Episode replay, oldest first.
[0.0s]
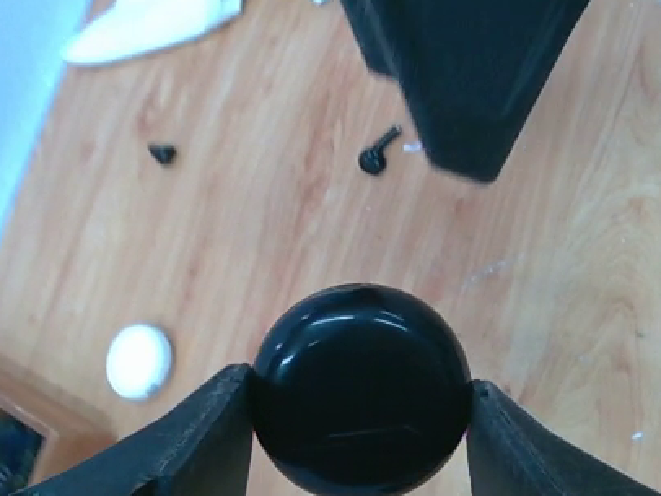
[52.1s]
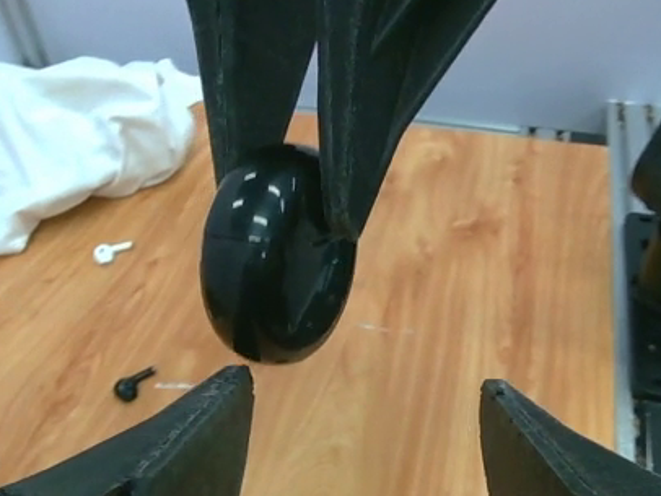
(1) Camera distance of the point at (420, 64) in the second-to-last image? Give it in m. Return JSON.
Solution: {"value_m": 0.096}
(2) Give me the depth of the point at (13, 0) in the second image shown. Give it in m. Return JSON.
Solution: {"value_m": 0.830}
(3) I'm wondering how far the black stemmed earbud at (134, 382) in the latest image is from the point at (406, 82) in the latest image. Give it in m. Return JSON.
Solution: {"value_m": 0.351}
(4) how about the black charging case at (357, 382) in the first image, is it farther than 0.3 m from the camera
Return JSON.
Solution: {"value": false}
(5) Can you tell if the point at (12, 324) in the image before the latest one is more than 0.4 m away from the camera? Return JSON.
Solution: {"value": true}
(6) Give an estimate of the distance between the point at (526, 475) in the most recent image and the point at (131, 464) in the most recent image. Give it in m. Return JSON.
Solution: {"value_m": 0.059}
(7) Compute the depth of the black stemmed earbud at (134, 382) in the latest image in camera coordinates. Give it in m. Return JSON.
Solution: {"value_m": 0.436}
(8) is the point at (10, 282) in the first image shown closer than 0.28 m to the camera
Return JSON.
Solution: {"value": false}
